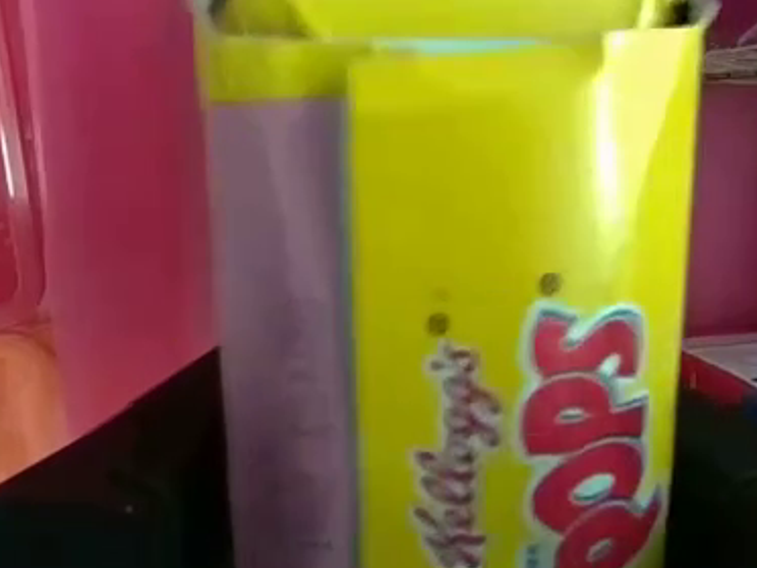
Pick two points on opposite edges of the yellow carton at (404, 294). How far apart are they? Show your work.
Actual size ≈ 4.1 cm
Opposite edges: (218, 294), (682, 294)
Apparent size = 682 - 218 = 464 px
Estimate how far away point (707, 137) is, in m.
0.178
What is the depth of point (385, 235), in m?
0.053
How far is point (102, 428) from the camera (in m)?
0.070
